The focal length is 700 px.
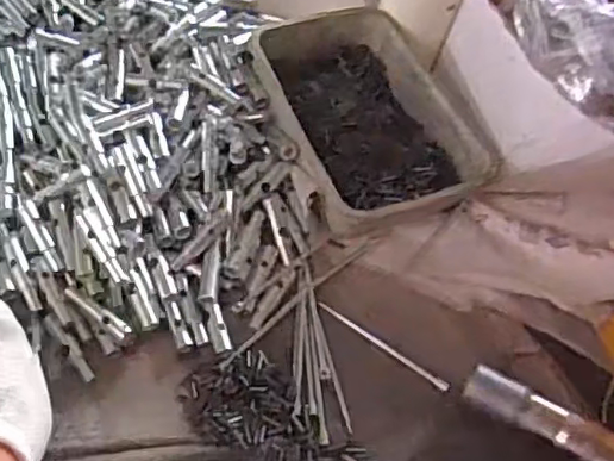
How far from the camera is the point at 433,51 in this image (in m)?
0.583

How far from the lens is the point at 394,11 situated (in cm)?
57.8

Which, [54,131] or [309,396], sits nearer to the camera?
[309,396]

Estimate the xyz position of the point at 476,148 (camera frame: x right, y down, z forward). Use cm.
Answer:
(10.9, -5.6, 51.4)

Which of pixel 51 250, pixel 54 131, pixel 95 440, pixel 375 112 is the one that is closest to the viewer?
pixel 95 440

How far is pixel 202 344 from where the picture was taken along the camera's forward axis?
42.5cm

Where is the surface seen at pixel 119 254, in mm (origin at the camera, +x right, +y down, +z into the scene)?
(-117, 15, 419)

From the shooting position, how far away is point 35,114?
484 millimetres

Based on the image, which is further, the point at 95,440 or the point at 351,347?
the point at 351,347

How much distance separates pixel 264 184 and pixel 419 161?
11.9cm

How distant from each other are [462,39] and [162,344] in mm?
313

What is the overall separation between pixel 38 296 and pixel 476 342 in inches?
10.80

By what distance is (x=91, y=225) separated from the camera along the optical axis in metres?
0.414

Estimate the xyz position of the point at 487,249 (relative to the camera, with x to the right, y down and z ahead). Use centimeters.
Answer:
(11.5, 1.3, 51.0)

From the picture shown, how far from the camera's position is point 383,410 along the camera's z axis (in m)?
0.428

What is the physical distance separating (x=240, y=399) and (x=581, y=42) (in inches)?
12.12

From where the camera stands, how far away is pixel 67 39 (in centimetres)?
52.5

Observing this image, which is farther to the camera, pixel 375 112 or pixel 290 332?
pixel 375 112

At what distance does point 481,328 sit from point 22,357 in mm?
289

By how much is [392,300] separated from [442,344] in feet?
0.130

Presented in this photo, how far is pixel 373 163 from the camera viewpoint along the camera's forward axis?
1.722 ft

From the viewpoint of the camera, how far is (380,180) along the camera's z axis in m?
0.509

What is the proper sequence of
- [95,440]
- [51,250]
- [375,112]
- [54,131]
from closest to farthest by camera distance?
[95,440] < [51,250] < [54,131] < [375,112]
